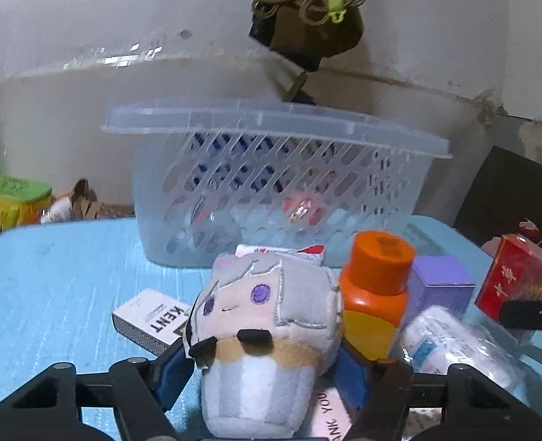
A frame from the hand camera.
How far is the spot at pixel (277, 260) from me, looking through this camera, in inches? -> 5.2
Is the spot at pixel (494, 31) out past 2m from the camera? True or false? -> false
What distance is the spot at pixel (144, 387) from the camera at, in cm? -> 8.0
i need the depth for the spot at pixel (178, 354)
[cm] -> 11.9
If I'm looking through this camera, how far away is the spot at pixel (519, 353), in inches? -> 7.9
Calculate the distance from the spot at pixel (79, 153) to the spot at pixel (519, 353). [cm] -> 107.7
